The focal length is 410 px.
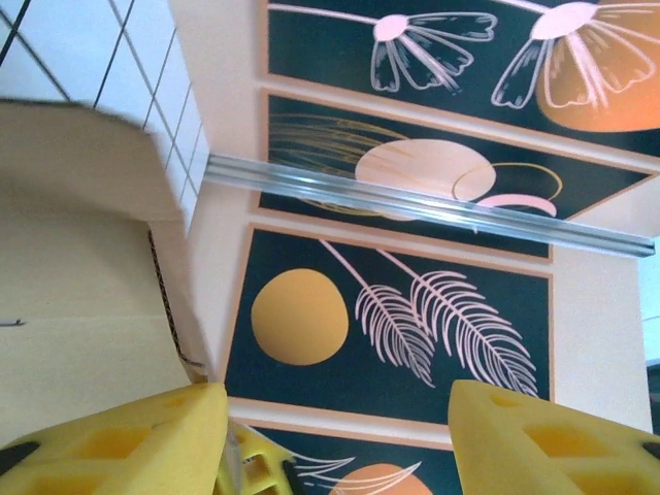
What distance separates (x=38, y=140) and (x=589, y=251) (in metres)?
1.002

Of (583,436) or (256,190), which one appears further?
(256,190)

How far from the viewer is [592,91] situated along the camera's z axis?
1.608 ft

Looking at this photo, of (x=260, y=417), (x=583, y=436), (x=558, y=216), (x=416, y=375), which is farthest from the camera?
(x=558, y=216)

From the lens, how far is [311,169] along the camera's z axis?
78.8 cm

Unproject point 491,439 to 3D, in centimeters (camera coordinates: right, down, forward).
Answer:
(2.8, 3.3, 6.9)

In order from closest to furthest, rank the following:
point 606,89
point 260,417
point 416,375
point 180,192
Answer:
point 606,89 → point 180,192 → point 260,417 → point 416,375

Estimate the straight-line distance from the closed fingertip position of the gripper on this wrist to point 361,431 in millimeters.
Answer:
689

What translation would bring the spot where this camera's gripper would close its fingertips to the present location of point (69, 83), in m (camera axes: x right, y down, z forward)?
(-0.192, -0.157, 0.203)

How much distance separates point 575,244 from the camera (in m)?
0.857

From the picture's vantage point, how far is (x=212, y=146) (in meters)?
0.751

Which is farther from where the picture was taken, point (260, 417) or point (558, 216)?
point (558, 216)

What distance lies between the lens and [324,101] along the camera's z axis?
58.2 centimetres

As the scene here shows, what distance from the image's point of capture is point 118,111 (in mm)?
378

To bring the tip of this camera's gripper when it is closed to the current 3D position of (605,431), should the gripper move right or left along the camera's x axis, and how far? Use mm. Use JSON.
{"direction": "right", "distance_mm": 44}

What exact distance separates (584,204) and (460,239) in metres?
0.234

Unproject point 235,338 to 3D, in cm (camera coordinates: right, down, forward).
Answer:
(-16.5, 15.9, 72.8)

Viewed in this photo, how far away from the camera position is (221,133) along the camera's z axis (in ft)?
2.305

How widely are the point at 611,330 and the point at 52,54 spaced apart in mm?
997

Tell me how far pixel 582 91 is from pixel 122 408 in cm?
58.8

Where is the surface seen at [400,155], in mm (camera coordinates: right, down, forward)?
(123, -160, 690)

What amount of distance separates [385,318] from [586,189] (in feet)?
1.391

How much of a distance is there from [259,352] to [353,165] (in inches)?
14.87

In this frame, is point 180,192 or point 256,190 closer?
point 180,192

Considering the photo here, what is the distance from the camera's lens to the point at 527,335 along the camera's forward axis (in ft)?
2.643

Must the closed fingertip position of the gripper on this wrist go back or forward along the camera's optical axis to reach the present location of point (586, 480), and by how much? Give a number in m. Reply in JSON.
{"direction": "back", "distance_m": 0.036}

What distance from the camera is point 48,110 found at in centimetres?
6.3
